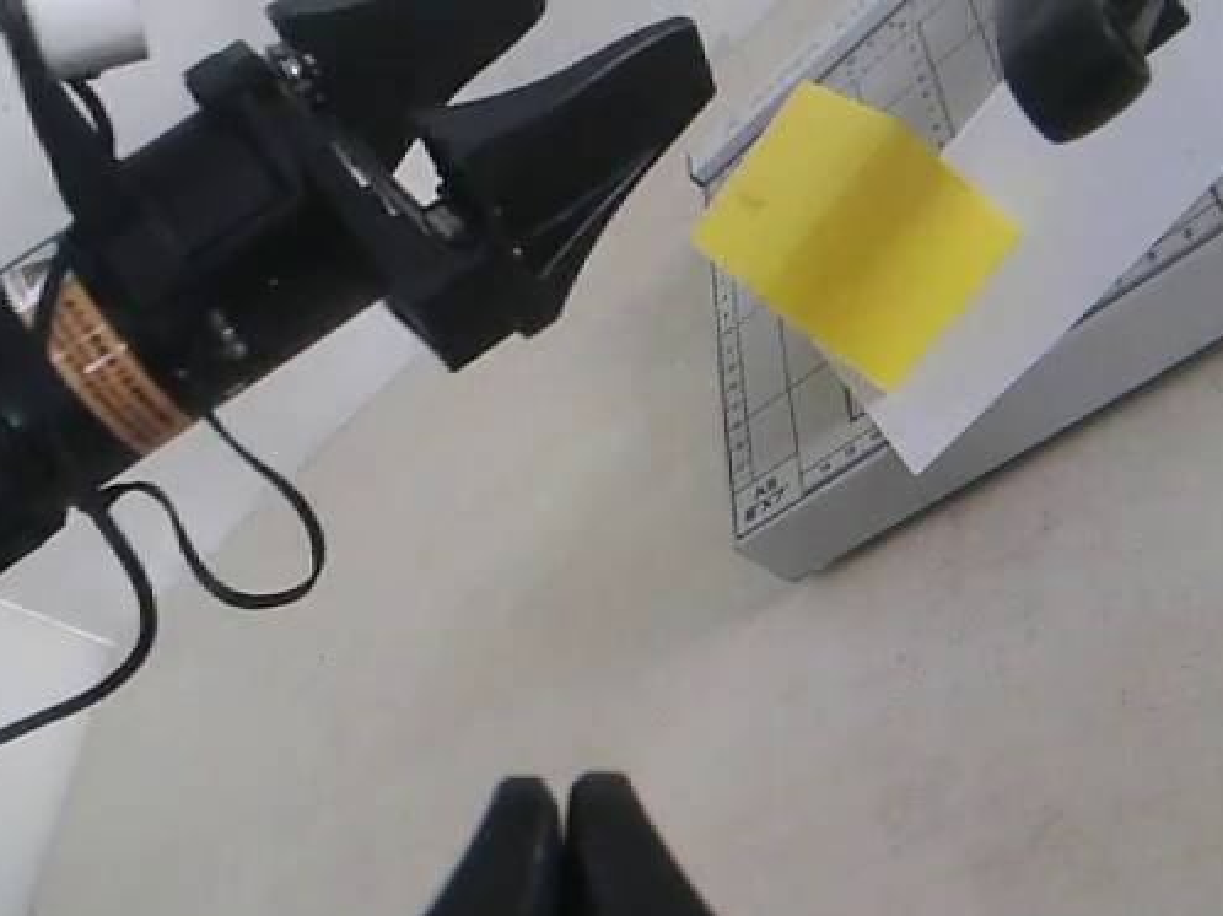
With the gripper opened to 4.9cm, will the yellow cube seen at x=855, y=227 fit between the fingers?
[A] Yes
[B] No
[B]
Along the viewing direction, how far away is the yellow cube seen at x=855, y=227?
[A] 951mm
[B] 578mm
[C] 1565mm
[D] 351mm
[D]
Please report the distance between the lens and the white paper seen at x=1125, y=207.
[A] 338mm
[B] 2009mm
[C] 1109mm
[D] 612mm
[A]
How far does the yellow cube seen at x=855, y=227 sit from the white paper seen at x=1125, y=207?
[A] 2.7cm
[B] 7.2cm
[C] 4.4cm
[B]
